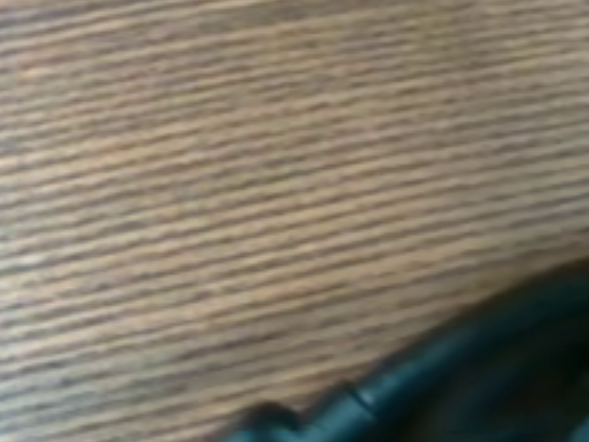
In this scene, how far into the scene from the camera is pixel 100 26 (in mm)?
132

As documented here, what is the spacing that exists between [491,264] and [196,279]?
0.041 metres

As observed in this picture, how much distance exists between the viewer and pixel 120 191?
0.128m

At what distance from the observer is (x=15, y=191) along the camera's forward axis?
4.99 inches

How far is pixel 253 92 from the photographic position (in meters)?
0.131

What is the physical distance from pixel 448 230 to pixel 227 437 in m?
0.043

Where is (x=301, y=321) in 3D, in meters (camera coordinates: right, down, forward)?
(0.001, 0.014, 0.126)

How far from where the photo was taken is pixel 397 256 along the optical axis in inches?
5.07

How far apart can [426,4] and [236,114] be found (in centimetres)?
3.2

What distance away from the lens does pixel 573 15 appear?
137 millimetres

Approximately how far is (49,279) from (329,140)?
0.139 ft

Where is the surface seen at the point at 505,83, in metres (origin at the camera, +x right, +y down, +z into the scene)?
(0.031, -0.020, 0.134)

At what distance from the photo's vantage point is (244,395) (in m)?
0.124

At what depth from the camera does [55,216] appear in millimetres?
127

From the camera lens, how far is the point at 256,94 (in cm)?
13.1

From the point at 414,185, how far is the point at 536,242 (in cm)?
1.9

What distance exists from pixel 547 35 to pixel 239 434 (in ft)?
0.242

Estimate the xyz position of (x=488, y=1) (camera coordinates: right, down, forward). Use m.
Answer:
(0.029, -0.032, 0.136)
